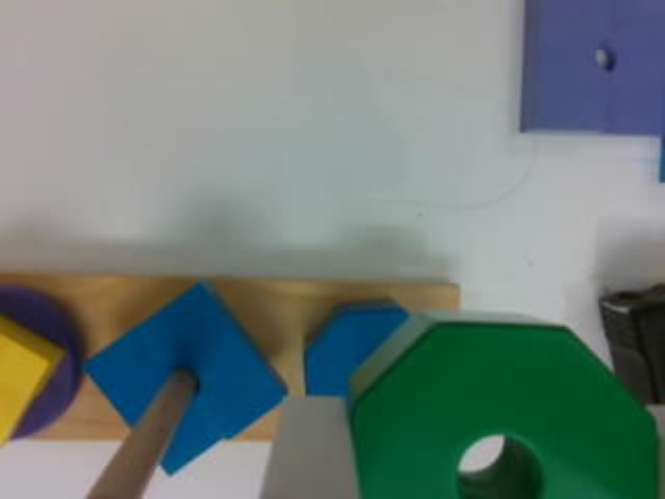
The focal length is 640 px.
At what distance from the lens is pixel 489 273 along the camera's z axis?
1.177 feet

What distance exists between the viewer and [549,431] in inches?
4.25

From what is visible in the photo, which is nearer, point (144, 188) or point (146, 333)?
point (146, 333)

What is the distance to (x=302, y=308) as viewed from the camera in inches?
13.22

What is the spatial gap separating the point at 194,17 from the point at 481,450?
0.286 m

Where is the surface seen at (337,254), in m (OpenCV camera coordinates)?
(0.002, 0.004, 0.353)

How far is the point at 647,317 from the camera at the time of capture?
1.053 ft

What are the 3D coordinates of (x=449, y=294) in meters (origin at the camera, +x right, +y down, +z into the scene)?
(0.062, 0.025, 0.341)

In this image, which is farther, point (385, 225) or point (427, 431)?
point (385, 225)

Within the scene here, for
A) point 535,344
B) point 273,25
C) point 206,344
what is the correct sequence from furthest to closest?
point 273,25 → point 206,344 → point 535,344

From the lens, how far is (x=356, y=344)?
0.309 meters

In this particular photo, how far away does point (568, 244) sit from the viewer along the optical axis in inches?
14.17

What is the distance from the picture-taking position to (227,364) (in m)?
0.294

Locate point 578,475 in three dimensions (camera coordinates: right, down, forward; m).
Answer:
(0.041, 0.038, 0.109)

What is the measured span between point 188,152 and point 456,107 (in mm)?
147

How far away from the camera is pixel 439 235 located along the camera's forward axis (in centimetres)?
35.5

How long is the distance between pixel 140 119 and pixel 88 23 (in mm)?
55

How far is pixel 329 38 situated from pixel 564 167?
5.79 inches

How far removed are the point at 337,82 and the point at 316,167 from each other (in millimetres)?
47

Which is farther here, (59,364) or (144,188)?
(144,188)

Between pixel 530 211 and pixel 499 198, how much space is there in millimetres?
19

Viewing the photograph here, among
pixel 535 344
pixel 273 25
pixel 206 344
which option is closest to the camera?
pixel 535 344

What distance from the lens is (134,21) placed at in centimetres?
33.5
